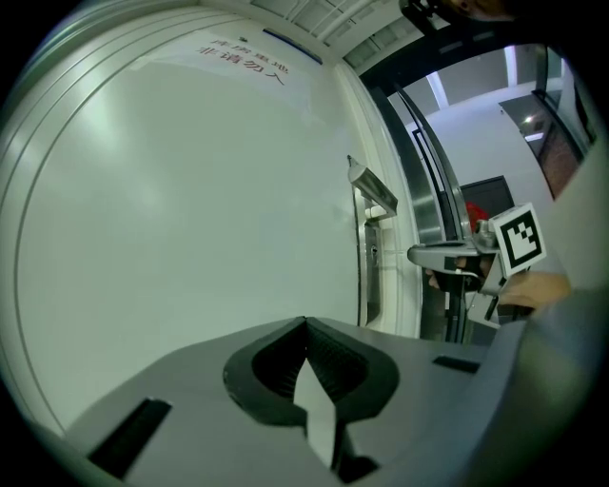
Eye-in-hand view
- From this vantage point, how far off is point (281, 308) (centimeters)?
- roughly 13.7 centimeters
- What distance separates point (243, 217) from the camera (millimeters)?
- roughly 127 millimeters
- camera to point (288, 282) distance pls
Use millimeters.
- roughly 146 millimeters
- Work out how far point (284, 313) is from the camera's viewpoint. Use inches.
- roughly 5.4 inches
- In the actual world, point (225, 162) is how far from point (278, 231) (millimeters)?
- roughly 90 millimeters
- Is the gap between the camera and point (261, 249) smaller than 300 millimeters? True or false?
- true
